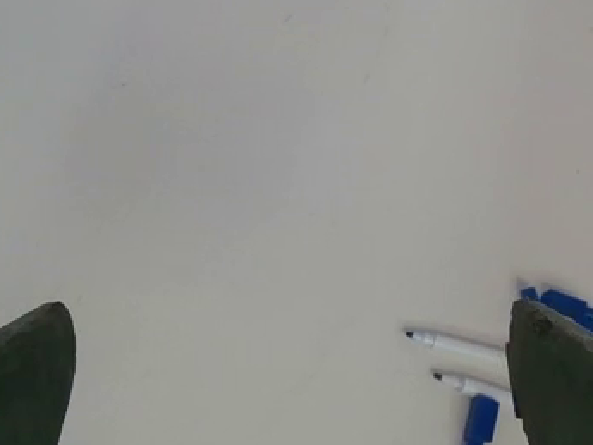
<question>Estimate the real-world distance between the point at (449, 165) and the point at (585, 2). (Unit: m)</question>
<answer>0.18 meters.</answer>
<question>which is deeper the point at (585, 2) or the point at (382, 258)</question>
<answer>The point at (585, 2).</answer>
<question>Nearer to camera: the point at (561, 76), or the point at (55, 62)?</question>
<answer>The point at (55, 62).</answer>
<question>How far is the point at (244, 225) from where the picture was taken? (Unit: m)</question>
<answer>0.41 meters.</answer>
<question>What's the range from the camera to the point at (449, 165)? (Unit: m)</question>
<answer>0.45 meters.</answer>
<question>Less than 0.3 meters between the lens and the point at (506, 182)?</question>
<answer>No.</answer>
